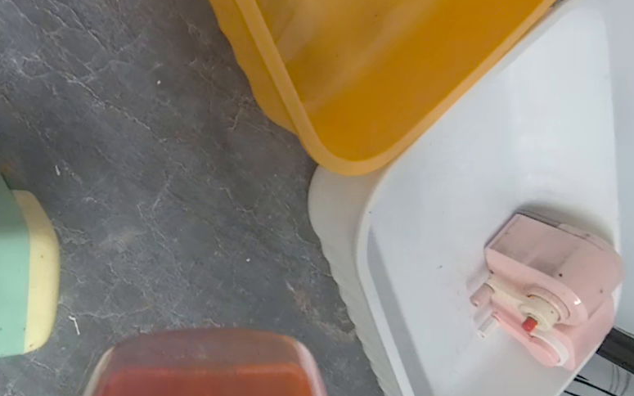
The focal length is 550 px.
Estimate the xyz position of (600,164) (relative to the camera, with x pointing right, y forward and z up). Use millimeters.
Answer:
(219, 510, 28)

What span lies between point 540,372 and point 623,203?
0.212 meters

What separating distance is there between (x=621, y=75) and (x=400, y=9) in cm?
29.6

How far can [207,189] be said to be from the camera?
0.336 metres

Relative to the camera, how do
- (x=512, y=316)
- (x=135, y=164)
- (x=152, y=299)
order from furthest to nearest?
(x=512, y=316)
(x=152, y=299)
(x=135, y=164)

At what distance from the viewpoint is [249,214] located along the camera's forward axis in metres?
0.365

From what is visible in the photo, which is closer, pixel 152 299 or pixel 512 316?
pixel 152 299

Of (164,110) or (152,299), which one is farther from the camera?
(152,299)

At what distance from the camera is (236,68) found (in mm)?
321

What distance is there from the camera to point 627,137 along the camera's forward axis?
2.060ft

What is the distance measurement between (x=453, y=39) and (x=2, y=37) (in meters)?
0.267

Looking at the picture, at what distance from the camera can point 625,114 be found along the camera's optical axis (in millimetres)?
612

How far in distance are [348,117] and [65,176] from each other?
0.557 ft

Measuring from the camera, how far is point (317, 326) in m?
0.448

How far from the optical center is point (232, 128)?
0.334 m

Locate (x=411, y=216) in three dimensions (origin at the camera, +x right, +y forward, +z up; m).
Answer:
(0.069, 0.474, -0.013)

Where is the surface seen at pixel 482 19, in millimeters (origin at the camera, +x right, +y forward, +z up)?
(97, 372, 105)

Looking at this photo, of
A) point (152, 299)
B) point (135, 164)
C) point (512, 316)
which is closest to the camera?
point (135, 164)

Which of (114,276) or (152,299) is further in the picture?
(152,299)

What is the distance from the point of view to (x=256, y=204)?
366 mm

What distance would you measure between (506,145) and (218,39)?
0.304 meters

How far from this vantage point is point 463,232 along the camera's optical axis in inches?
20.73

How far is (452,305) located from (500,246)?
2.58 inches
